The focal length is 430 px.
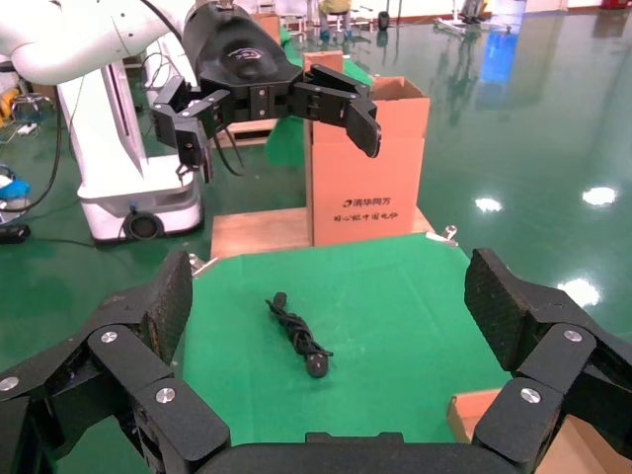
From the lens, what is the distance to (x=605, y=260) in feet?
5.73

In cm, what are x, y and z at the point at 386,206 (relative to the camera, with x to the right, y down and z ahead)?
(23.7, -10.2, 146.8)

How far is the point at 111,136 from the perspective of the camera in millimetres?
1821

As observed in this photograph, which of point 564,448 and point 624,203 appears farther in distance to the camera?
point 624,203

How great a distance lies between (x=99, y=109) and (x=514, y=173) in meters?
2.08

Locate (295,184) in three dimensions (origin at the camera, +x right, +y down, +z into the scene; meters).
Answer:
(-0.116, -0.297, 2.436)

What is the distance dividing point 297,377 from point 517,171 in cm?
213.4

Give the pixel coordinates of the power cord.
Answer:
[298,337]

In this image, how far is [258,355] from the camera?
69.2cm

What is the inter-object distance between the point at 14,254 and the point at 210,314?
180.8 centimetres

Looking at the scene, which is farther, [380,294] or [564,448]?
[380,294]

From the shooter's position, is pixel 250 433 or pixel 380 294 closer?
pixel 250 433

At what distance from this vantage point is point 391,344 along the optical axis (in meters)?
0.71

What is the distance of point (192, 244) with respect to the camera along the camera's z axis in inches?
79.78

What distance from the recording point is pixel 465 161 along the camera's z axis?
8.176 feet

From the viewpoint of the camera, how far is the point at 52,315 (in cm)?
170.2

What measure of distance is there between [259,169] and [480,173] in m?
1.26

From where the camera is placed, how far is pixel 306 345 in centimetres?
69.0
